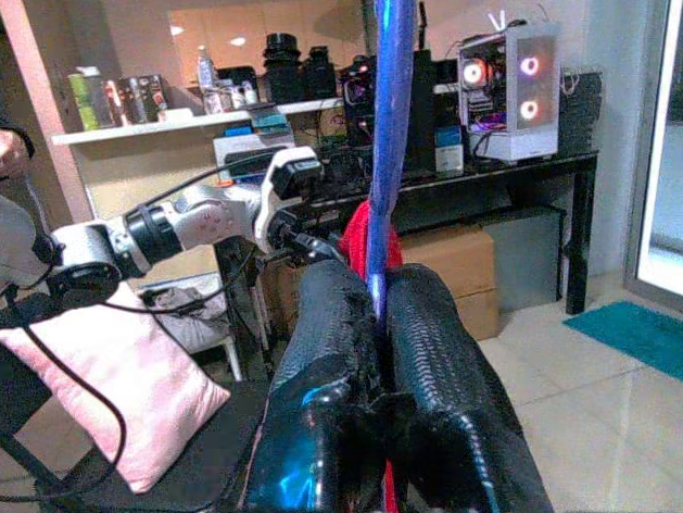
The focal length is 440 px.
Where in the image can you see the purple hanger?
(388, 126)

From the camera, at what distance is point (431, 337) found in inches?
2.61

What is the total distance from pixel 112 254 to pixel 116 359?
521mm

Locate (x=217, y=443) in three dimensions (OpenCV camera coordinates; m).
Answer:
(-0.245, 0.372, 0.870)

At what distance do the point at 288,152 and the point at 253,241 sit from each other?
4.26 inches

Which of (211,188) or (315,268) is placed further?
(211,188)

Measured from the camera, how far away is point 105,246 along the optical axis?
0.40 m

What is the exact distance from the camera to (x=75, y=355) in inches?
31.79

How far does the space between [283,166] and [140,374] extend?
62.0 cm

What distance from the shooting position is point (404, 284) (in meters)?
0.08

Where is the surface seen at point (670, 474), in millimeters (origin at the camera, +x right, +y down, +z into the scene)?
(750, 496, 1006)

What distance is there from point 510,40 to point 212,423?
1.32 meters

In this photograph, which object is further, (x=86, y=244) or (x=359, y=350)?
(x=86, y=244)

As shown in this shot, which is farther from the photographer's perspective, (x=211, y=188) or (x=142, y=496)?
(x=142, y=496)

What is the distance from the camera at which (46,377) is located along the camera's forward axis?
0.80 meters

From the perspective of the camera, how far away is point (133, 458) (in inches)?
31.63

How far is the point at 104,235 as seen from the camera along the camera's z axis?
1.337 feet

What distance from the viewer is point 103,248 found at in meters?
0.40
